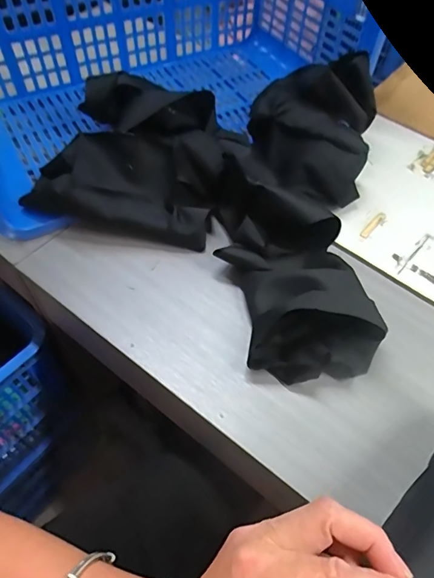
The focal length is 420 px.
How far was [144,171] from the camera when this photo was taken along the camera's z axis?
0.550 meters

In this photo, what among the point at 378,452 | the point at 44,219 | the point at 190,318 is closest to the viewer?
the point at 378,452

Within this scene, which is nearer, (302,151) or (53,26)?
(302,151)

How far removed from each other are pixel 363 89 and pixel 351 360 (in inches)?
15.50

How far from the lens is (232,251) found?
51.2cm

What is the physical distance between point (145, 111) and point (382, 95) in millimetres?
456

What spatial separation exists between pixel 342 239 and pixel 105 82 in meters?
0.398

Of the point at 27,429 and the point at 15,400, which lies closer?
the point at 15,400

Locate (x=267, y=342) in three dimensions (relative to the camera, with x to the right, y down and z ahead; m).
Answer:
(0.058, 0.061, 0.479)

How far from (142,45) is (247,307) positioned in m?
0.549

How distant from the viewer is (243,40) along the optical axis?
2.761 ft

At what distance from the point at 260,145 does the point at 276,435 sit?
0.412 meters

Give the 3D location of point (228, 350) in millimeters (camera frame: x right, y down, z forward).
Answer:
(13, 71, 483)

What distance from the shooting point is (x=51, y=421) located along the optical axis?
31.38 inches

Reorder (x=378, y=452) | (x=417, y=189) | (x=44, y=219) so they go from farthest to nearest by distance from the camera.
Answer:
(x=417, y=189), (x=44, y=219), (x=378, y=452)

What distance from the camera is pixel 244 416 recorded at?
0.443m

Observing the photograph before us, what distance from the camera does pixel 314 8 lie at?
0.699m

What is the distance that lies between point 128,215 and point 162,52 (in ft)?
1.391

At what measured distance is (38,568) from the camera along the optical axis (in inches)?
10.99

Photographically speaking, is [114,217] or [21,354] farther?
[21,354]

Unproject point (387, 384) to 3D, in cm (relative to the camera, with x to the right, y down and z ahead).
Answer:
(19.1, 10.7, 46.8)

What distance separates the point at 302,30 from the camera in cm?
73.2

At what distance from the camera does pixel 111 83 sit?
1.949 feet
